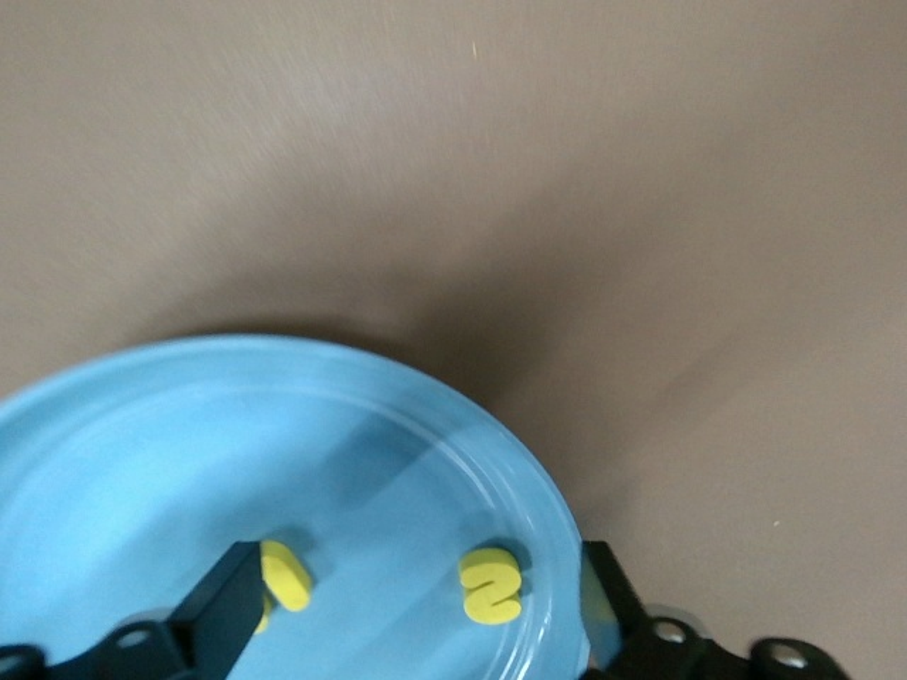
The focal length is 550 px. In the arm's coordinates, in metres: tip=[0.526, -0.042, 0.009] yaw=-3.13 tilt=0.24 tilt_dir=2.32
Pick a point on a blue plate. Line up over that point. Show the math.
Blue plate: pixel (152, 456)
Going straight down, the gripper lands at: (419, 529)
Gap right in the image ≈ -0.076 m
Gap up in the image ≈ 0.033 m
Image right, in the arm's axes = (cos(yaw), sin(yaw)) = (cos(-3.13), sin(-3.13)) = (-1.000, -0.012)
Image up, in the arm's axes = (-sin(yaw), cos(yaw)) = (0.012, -1.000)
Move = gap right * image right + gap up * image up = -0.076 * (-1.000, -0.012) + 0.033 * (0.012, -1.000) = (0.076, -0.032) m
Target = tip + move = (0.526, -0.042) + (0.076, -0.032) = (0.602, -0.074) m
Length of the move = sqrt(0.076^2 + (-0.032)^2) = 0.082 m
Lined up already (within 0.02 m)? 0.082 >= 0.02, so no
